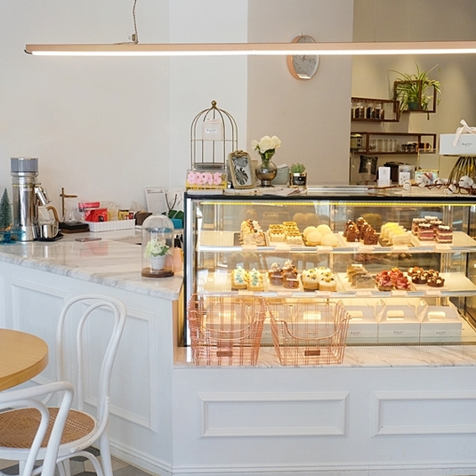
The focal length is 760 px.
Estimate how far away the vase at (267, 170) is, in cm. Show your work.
Edges: (267, 150), (270, 186)
Real span ≈ 19.3 cm
Span in pixels = √((270 - 267)² + (186 - 150)²) = 36 px
Depth = focal length · real span / span in pixels = 760 · 19.3 / 36 = 407.4 cm
